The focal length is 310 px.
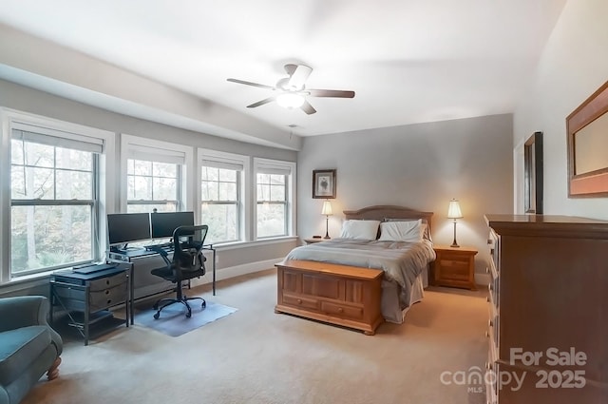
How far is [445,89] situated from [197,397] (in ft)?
12.6

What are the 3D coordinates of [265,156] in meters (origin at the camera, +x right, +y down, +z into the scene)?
(-0.73, -0.87, 5.92)

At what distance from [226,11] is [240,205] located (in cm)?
372

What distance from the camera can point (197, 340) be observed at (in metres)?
2.90

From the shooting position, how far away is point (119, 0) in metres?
2.05

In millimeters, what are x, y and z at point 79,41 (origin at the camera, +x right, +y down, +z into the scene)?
(-1898, -1356, 2623)

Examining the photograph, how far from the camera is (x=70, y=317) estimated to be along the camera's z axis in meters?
3.01

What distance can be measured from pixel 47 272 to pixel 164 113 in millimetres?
2098

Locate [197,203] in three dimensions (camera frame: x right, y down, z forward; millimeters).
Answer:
(-1643, 29, 4773)

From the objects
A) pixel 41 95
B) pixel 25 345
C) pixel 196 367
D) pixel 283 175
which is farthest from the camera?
pixel 283 175

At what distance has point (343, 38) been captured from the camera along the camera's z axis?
8.13ft

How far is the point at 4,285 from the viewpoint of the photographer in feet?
9.27

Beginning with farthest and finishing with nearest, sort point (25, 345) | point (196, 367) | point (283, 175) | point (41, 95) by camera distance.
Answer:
1. point (283, 175)
2. point (41, 95)
3. point (196, 367)
4. point (25, 345)

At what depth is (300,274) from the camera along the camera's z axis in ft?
11.7

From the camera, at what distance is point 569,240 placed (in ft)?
3.97

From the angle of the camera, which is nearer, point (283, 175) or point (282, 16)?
point (282, 16)

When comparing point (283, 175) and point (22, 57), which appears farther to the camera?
point (283, 175)

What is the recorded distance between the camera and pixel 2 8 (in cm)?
218

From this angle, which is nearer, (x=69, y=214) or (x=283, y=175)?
(x=69, y=214)

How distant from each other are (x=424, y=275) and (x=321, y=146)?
3102 millimetres

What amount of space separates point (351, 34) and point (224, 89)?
1.86 metres

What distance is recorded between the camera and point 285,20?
2242 millimetres

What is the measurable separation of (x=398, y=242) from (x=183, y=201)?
10.6 ft
